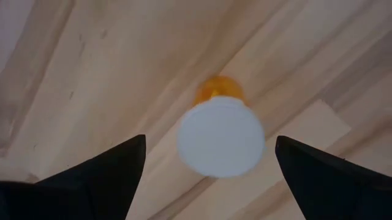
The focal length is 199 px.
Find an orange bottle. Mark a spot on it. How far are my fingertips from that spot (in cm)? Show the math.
Where the fingertips would meet: pixel (215, 146), depth ≈ 11.0 cm
Orange bottle: pixel (221, 132), depth ≈ 9.9 cm
Forward = object depth - fingertip depth = 9.9 - 11.0 = -1.1 cm
Right of the fingertips ≈ 0.2 cm
Down from the fingertips ≈ -0.9 cm
Total distance = √(forward² + right² + down²) = √((-1.1)² + 0.2² + (-0.9)²) = 1.4 cm
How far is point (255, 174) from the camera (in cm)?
18.6
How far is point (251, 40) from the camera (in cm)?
13.9
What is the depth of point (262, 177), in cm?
18.7
